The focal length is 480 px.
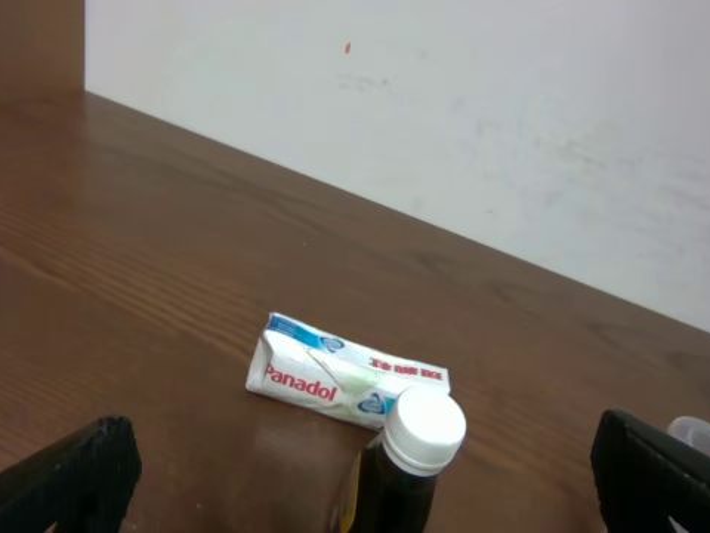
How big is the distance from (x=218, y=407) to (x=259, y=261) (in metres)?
0.175

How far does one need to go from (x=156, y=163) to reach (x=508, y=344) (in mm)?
436

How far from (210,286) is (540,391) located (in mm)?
290

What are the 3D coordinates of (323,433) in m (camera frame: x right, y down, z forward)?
(-0.020, 0.106, 0.306)

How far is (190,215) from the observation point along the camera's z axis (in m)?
0.482

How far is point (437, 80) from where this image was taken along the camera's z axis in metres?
0.553

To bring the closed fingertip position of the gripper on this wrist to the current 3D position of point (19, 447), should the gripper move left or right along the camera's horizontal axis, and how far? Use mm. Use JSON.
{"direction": "left", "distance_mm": 171}

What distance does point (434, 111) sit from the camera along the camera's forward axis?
1.866ft

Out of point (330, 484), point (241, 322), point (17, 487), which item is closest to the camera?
point (17, 487)

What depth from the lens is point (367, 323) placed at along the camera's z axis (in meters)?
0.415

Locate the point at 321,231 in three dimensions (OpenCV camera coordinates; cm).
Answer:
(-3.7, -3.8, 53.3)

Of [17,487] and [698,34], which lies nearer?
[17,487]

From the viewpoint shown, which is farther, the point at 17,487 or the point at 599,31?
the point at 599,31

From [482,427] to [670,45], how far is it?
42.6 cm

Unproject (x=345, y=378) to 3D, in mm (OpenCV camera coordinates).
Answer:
(-6, 69, 297)

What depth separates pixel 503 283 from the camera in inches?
21.75

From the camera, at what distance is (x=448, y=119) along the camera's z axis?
56.8 centimetres

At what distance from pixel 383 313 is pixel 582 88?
0.331 metres

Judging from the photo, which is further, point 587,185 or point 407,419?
point 587,185

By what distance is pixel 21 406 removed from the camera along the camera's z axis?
26.3 cm

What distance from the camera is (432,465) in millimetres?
183

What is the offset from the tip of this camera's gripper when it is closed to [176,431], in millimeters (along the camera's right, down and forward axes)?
(-102, 62, 182)

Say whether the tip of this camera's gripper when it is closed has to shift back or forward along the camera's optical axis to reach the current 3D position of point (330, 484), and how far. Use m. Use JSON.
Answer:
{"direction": "forward", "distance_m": 0.182}

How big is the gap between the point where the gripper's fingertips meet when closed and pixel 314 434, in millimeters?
221

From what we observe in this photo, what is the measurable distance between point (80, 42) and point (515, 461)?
728 mm

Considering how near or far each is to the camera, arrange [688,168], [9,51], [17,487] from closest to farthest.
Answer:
[17,487]
[688,168]
[9,51]

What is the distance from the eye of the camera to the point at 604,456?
0.300 ft
